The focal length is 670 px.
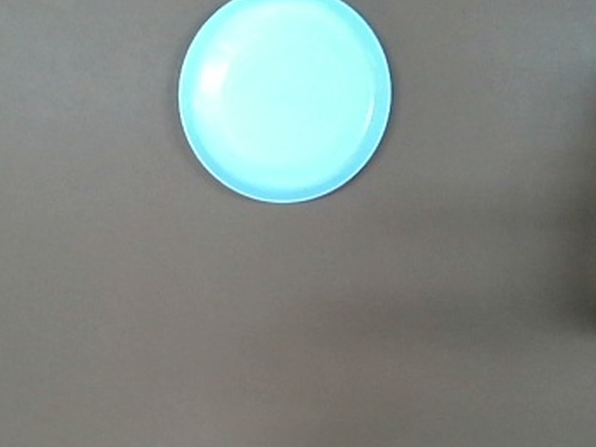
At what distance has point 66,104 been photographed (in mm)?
602

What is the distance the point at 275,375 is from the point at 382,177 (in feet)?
0.705

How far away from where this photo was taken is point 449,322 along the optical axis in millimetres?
642

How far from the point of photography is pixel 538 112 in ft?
2.021

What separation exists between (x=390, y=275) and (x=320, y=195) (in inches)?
4.12

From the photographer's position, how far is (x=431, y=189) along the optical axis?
2.046 ft

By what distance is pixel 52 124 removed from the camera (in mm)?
604

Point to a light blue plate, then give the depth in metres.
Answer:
(287, 93), 0.601 metres

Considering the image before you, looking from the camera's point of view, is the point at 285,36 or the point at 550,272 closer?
the point at 285,36

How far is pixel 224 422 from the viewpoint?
651mm

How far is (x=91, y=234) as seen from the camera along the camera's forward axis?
620 millimetres

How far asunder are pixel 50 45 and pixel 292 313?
0.332m

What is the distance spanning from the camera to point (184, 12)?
594 mm

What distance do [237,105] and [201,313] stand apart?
0.651ft

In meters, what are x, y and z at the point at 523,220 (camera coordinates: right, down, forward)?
(0.205, -0.002, 0.630)

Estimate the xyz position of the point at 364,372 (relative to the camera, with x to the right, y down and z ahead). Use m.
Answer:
(0.064, 0.145, 0.647)
